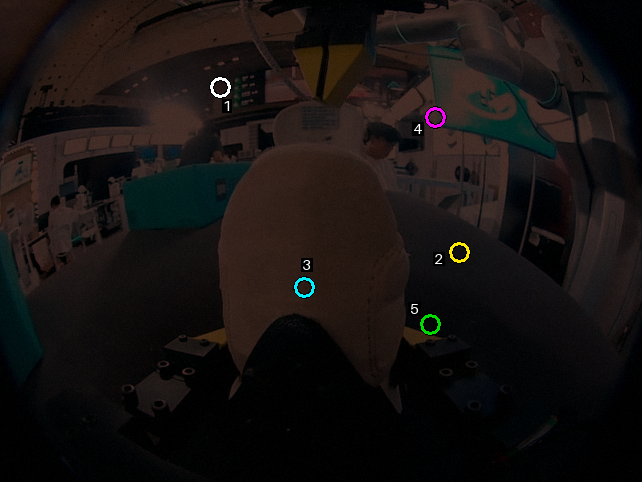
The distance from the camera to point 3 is 6.6 cm.
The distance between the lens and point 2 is 28.3 cm.
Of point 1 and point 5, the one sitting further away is point 1.
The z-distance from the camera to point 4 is 102.2 cm.
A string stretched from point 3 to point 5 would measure 13.8 cm.
